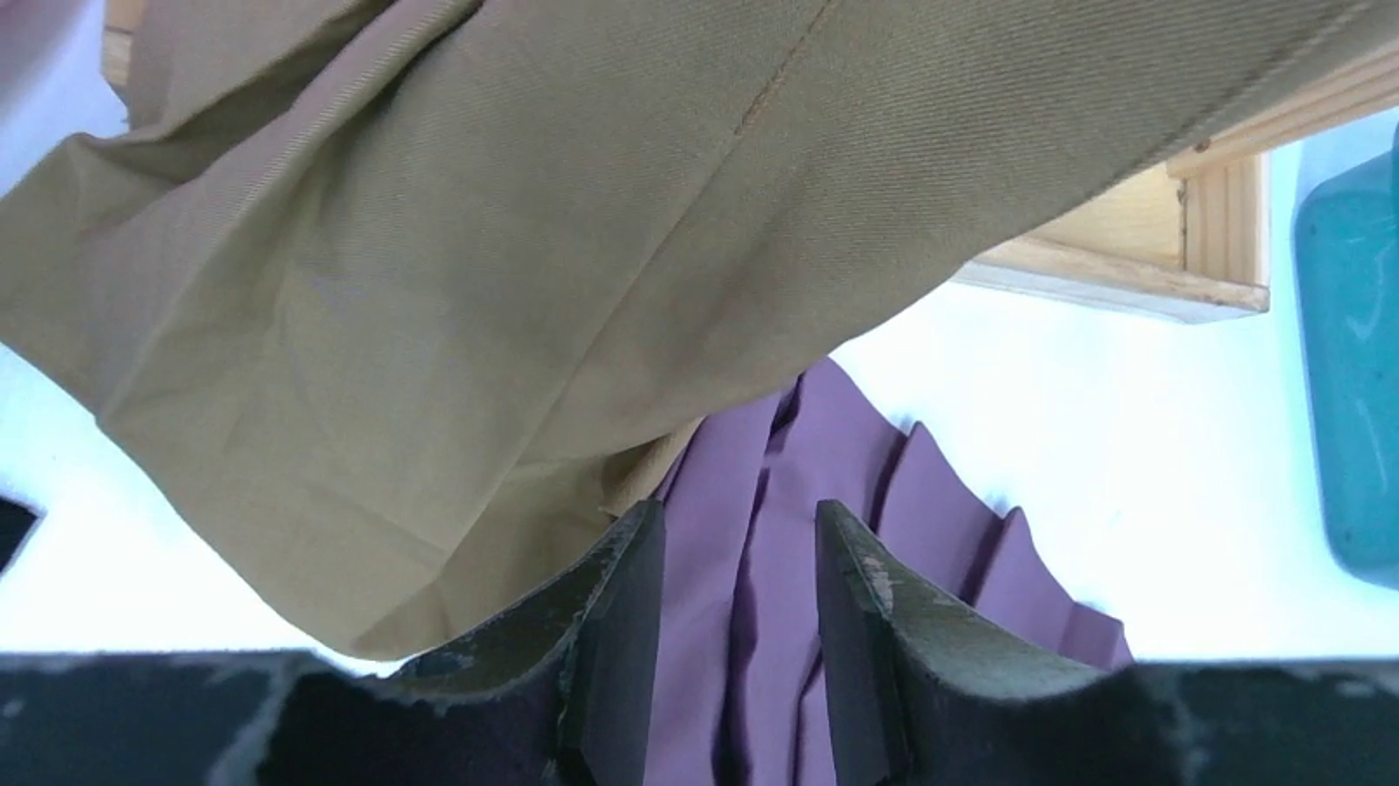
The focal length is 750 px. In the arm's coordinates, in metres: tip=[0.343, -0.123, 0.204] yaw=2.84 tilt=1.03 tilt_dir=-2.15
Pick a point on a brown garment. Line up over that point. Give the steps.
Brown garment: at (468, 233)
Where the gripper would land: (574, 500)
Gap right in the picture ≈ -0.051 m
Gap up in the picture ≈ 0.057 m
Picture right, in the arm's axes = (cos(yaw), sin(yaw)) = (cos(2.84), sin(2.84)) = (-0.955, 0.297)
Picture up, in the arm's axes = (-sin(yaw), cos(yaw)) = (-0.297, -0.955)
Move = gap right × picture right + gap up × picture up = -0.051 × (-0.955, 0.297) + 0.057 × (-0.297, -0.955) = (0.032, -0.070) m
Goal = tip + move = (0.343, -0.123) + (0.032, -0.070) = (0.375, -0.193) m
Distance to move = √(0.032² + (-0.070)²) = 0.077 m
Already lined up (within 0.02 m)? 0.077 ≥ 0.02, so no
